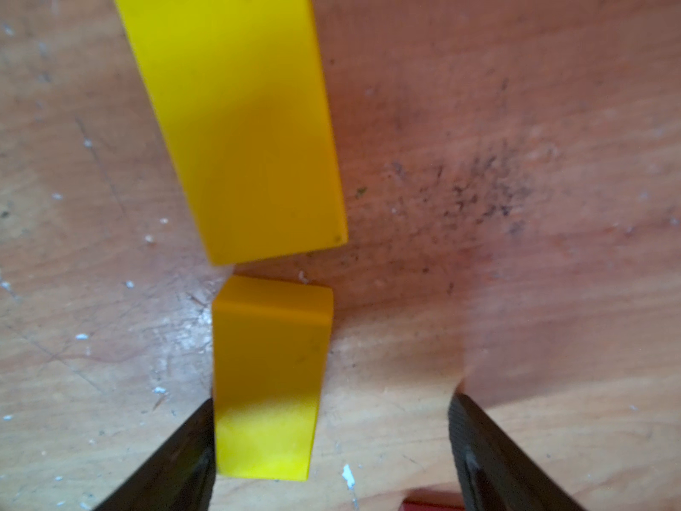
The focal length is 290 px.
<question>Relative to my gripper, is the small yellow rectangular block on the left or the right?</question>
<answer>left</answer>
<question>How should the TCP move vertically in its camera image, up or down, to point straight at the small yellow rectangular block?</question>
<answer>up</answer>
